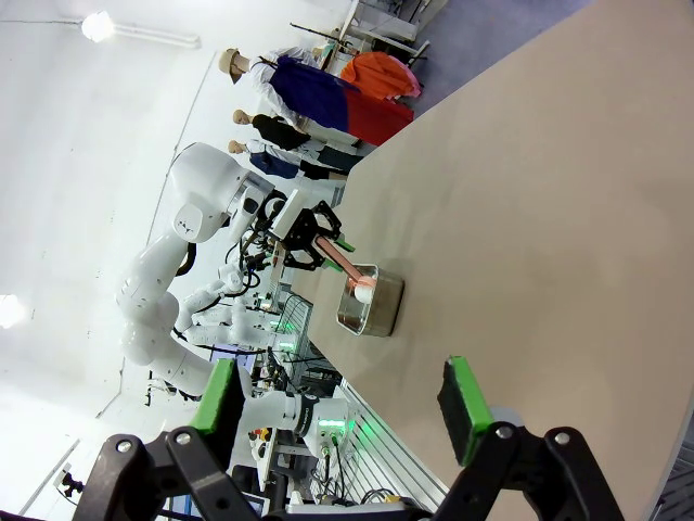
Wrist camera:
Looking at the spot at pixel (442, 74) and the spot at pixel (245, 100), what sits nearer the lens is the spot at pixel (442, 74).
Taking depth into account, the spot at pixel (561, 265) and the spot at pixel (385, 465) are 0.69 metres apart.
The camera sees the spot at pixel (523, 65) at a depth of 0.47 metres.
